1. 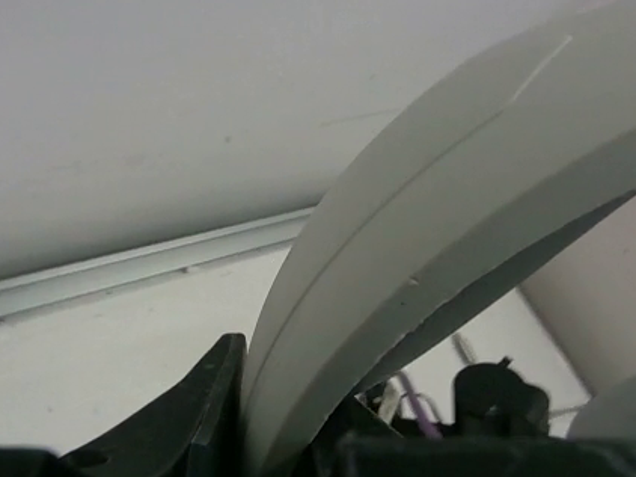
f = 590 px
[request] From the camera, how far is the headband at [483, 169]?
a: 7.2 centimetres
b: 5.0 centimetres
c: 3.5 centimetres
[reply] a
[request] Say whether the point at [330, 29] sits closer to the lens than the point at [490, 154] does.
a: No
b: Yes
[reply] a
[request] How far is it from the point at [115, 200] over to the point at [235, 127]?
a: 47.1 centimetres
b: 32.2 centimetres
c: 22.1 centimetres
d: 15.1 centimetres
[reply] d
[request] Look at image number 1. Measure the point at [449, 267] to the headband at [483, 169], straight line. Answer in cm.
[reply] 1.2 centimetres
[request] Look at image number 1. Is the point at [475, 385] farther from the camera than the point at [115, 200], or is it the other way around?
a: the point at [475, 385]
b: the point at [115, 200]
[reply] b
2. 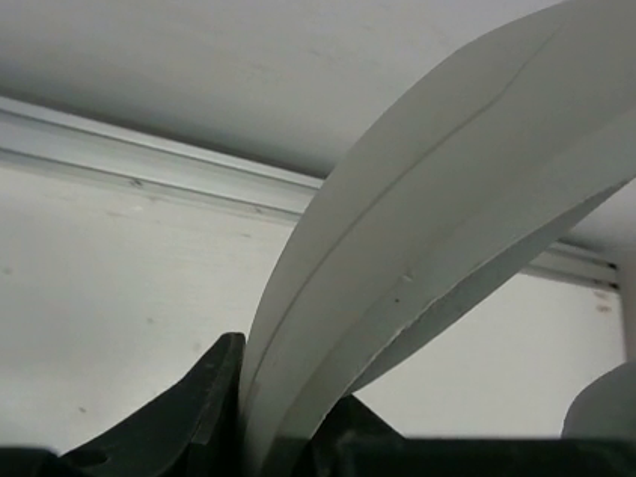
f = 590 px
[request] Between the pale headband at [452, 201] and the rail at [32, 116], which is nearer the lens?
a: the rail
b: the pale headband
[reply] b
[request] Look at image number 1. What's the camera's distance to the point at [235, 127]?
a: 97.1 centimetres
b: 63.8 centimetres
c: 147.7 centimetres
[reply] b
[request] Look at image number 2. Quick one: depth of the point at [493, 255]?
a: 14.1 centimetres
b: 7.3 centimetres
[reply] b
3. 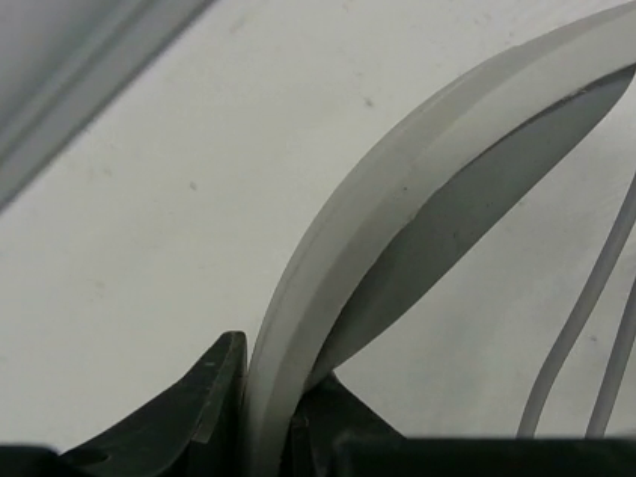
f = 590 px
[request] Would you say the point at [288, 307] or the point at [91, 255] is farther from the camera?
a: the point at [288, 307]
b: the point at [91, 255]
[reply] b
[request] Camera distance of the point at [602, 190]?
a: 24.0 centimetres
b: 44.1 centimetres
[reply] a
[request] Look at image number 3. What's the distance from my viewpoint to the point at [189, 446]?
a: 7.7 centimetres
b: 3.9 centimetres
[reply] a
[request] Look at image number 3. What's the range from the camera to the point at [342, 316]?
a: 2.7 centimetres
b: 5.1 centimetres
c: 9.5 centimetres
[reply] c
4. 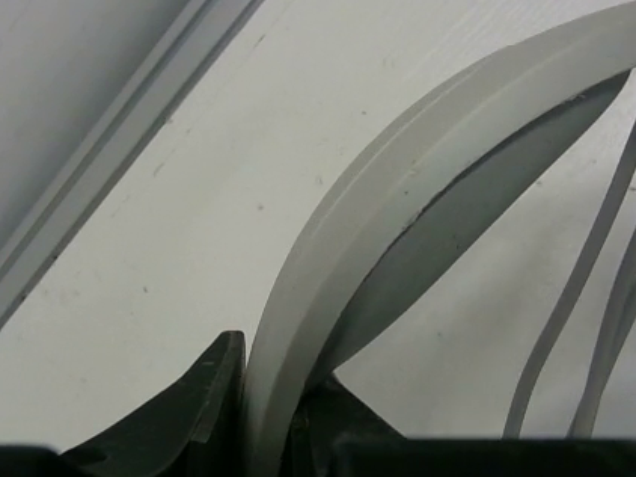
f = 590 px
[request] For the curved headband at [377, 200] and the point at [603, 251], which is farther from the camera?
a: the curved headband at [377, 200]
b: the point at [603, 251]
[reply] b
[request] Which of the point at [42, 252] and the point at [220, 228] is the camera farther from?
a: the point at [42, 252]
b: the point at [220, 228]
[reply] a
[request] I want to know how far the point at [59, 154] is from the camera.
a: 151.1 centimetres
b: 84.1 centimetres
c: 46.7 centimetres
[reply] c
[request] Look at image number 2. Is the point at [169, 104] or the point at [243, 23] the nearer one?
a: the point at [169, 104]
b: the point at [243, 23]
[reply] b
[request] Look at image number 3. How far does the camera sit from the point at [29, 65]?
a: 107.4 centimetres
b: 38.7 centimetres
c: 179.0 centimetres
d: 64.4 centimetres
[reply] b
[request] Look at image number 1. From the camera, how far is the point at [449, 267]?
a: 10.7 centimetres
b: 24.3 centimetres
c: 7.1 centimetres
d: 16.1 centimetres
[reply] c
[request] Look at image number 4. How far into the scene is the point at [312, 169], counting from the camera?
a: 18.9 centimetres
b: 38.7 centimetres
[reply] b
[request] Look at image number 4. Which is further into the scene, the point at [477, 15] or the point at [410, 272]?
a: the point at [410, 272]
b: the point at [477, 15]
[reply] b
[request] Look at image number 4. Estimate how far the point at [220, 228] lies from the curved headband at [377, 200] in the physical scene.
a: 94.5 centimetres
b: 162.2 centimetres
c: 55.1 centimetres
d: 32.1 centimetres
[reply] d
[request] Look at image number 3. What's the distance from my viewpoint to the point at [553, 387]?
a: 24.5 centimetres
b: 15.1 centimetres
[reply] a
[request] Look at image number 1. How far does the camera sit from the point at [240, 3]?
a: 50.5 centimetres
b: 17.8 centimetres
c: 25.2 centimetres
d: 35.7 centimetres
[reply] a
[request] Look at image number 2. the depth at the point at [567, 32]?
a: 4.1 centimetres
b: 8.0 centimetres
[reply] b
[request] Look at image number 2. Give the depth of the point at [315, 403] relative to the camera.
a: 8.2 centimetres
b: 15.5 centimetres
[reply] a
